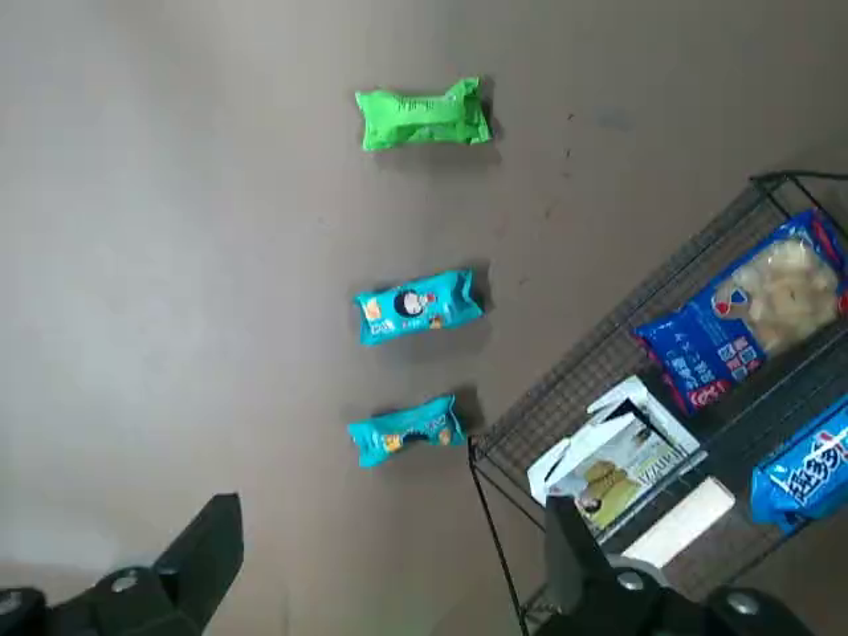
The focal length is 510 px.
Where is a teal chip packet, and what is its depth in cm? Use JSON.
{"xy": [380, 436], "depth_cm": 53.1}
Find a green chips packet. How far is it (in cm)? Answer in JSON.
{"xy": [399, 119], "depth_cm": 47.4}
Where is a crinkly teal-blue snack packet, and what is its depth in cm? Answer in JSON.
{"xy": [437, 301], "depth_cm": 51.2}
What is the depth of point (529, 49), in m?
0.49
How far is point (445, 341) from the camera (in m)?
0.56
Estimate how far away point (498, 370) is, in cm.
55.6
